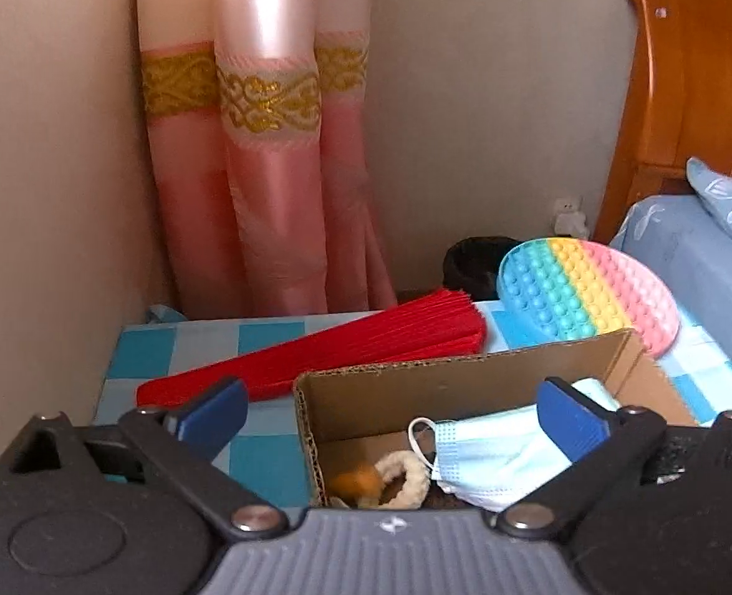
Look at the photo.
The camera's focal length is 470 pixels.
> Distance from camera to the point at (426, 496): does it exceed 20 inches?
no
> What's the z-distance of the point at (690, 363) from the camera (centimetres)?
36 centimetres.
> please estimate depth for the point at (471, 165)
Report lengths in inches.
42 inches from the camera.
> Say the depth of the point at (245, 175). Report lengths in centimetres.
Its depth is about 40 centimetres.
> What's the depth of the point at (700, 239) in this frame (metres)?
I'd say 0.78 metres.
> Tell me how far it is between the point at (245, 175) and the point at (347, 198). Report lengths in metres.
They're about 0.16 metres apart.
